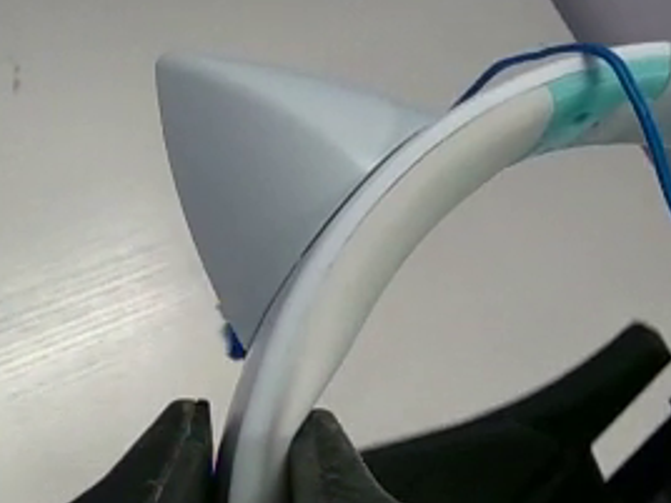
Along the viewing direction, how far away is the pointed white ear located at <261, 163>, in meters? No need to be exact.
0.16 meters
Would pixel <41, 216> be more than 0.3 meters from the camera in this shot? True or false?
True
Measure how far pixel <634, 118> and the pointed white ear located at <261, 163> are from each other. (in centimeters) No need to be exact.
6 centimeters
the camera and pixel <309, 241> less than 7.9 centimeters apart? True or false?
False
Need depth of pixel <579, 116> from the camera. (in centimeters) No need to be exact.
16 centimeters
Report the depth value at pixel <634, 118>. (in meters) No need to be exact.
0.17 meters
